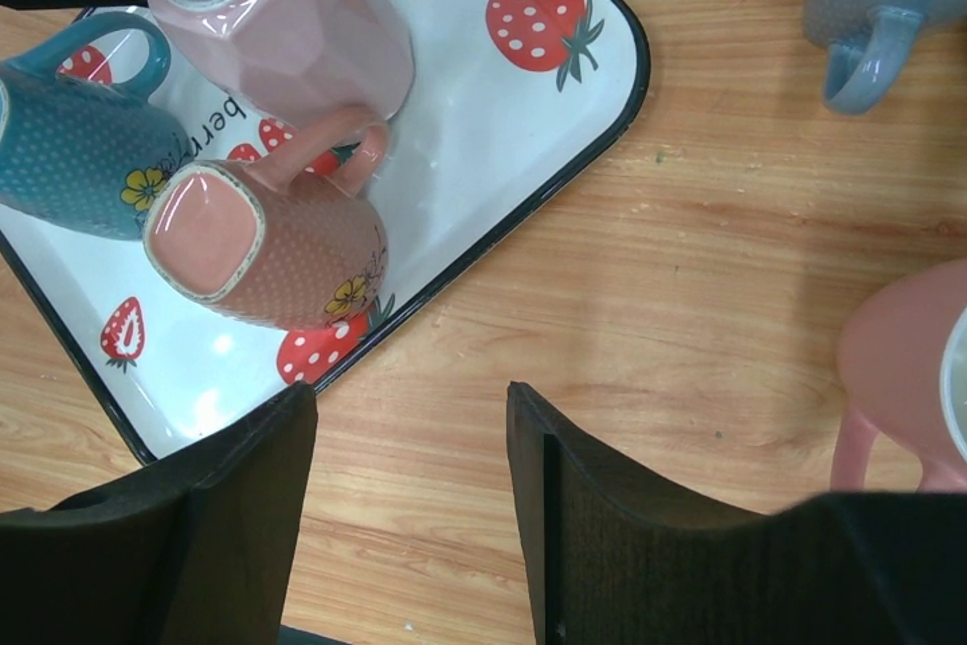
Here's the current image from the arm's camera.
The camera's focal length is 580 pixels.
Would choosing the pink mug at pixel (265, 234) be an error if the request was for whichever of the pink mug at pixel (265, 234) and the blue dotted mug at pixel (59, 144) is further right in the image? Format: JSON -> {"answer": "no"}
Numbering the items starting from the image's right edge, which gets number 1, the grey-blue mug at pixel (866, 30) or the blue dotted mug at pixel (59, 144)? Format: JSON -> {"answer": "the grey-blue mug"}
